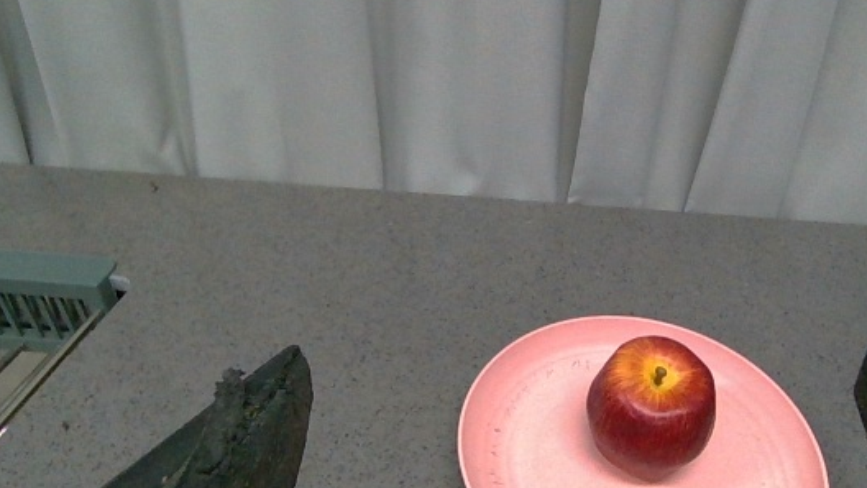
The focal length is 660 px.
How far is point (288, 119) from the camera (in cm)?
68.7
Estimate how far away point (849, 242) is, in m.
0.683
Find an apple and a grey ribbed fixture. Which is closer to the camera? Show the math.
Apple: at (652, 405), depth: about 37.9 cm
Grey ribbed fixture: at (51, 296), depth: about 57.2 cm
Depths: 37.9 < 57.2
Closer to the camera: apple
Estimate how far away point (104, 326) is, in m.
0.523
